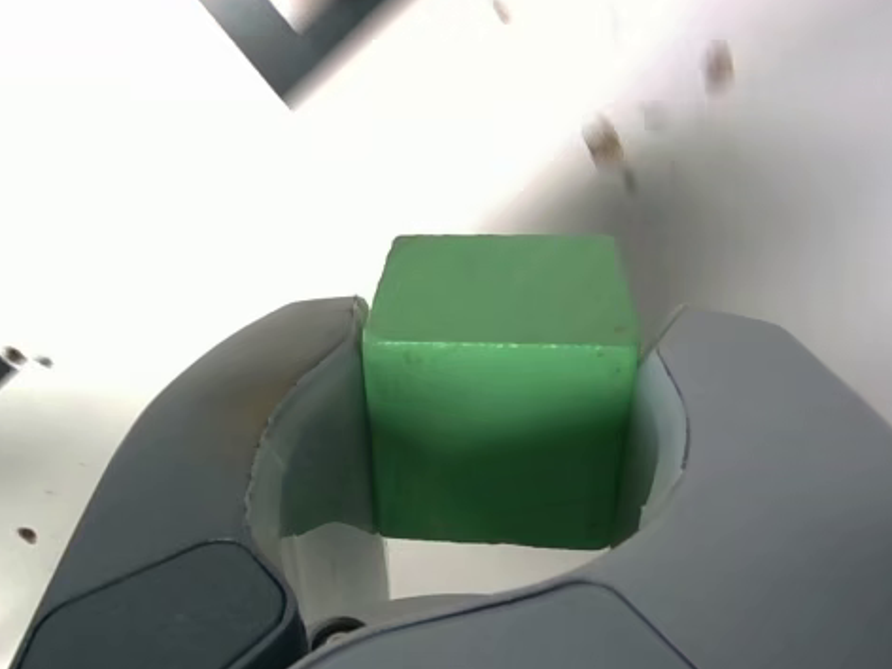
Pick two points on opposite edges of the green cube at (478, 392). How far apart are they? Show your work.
Real size ≈ 3.6 cm
Edge pixels: (367, 392), (632, 392)
Size in the image = 632 - 367 = 265 px
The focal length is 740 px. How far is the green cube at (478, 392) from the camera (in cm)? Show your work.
Depth = focal length · real size / size in the image = 740 · 3.6 / 265 = 10.1 cm
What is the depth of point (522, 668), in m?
0.06
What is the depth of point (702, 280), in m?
0.26
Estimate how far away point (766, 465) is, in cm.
7.2
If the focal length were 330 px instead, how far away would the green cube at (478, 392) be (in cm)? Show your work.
Depth = focal length · real size / size in the image = 330 · 3.6 / 265 = 4.5 cm
